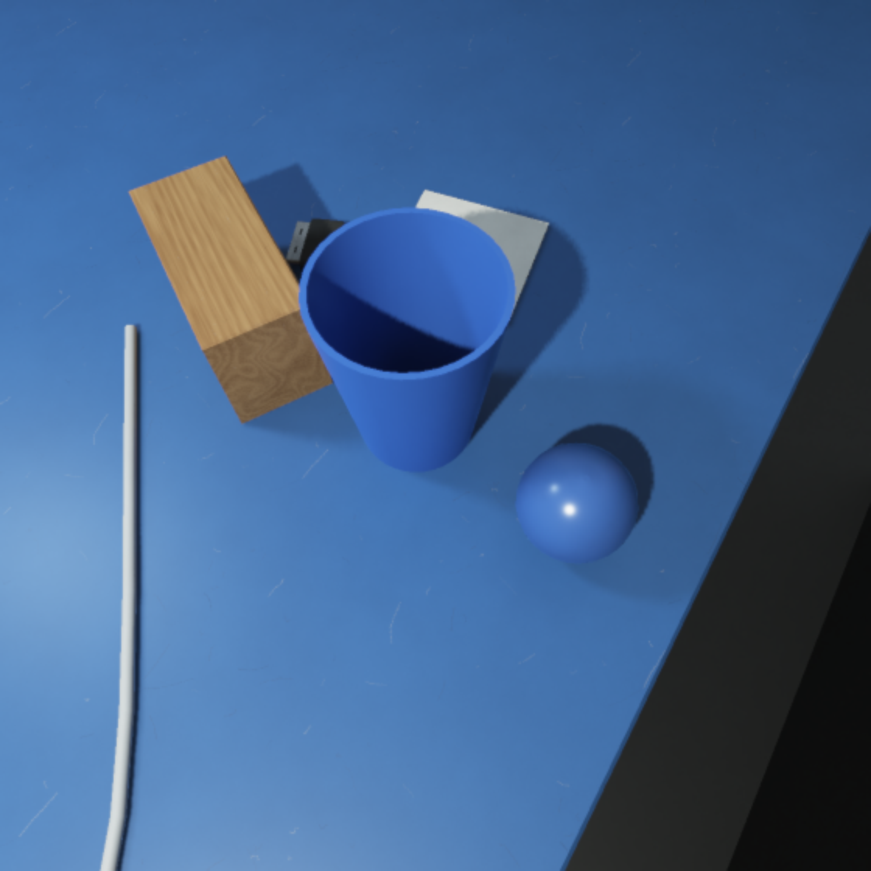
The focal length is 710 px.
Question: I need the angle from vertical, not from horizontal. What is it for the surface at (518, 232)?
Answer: 90 degrees

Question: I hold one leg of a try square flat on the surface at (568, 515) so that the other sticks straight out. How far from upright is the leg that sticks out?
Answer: 38 degrees

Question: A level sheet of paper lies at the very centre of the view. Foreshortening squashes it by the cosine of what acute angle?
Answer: 27 degrees

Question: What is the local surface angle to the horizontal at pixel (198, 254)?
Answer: 0 degrees

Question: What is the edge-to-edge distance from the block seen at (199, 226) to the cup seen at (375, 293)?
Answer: 14 millimetres

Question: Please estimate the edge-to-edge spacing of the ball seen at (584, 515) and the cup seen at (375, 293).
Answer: 35 millimetres

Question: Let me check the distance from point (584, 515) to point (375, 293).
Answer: 143 millimetres

